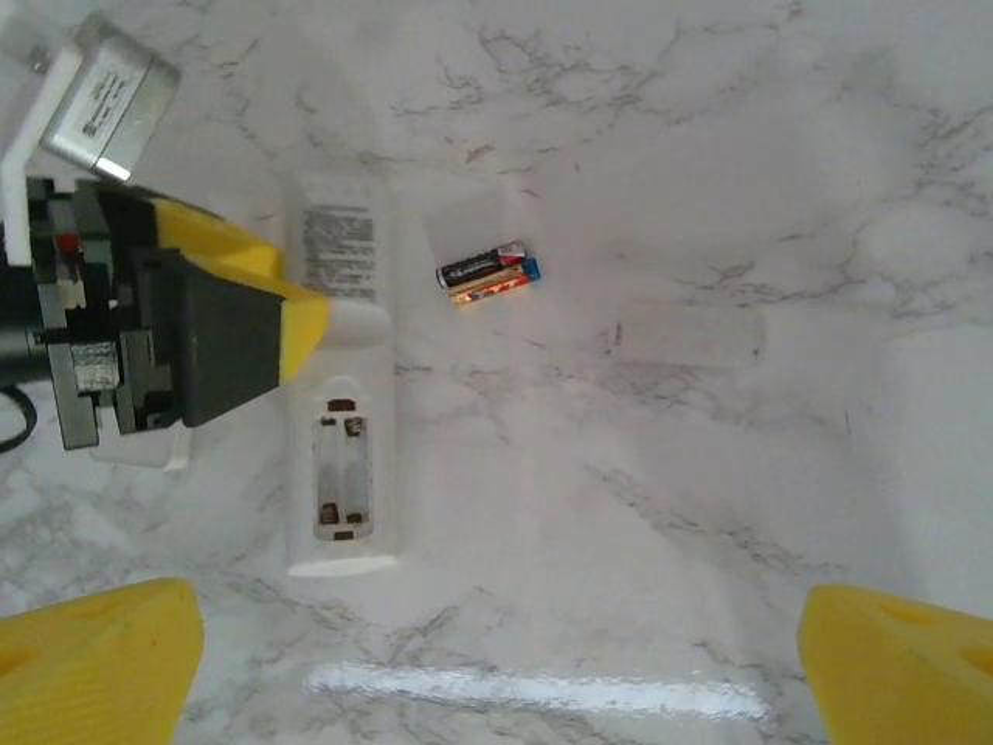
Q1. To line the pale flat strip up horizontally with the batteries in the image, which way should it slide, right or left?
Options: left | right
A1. left

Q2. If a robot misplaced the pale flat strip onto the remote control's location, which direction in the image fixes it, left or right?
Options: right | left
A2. right

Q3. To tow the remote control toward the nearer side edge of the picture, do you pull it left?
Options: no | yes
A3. yes

